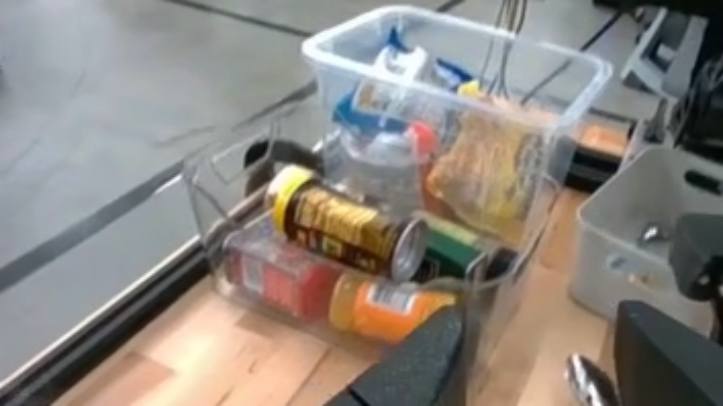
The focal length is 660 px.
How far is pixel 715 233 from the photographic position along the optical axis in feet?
1.104

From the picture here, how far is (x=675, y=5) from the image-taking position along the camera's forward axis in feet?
3.240

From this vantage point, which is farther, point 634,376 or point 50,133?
point 50,133

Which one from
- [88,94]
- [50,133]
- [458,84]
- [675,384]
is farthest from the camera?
[88,94]

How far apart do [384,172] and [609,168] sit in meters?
0.280

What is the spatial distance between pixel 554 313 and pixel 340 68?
10.88 inches

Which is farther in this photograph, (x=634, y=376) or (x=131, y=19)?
(x=131, y=19)

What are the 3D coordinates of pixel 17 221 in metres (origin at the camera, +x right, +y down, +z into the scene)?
(-0.991, 0.056, 2.147)

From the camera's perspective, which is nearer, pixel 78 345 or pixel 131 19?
pixel 78 345

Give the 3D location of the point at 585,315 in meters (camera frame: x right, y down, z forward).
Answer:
(0.189, 0.095, 0.535)

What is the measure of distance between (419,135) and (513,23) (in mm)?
751

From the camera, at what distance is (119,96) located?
2.858m

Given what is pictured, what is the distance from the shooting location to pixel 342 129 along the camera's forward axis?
649mm

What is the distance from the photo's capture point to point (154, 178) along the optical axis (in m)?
2.369

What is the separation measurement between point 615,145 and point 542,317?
1.154 ft

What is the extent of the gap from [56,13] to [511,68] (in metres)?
3.424

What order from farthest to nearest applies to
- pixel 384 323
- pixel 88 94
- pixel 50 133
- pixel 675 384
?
pixel 88 94 → pixel 50 133 → pixel 384 323 → pixel 675 384

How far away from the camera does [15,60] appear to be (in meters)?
3.092

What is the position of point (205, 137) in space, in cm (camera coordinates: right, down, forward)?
(-56.5, -24.2, 261.6)

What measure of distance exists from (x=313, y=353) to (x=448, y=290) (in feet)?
0.362

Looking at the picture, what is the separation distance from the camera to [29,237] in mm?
2083

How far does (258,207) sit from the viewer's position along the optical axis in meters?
0.599

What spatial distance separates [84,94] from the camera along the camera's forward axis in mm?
2858
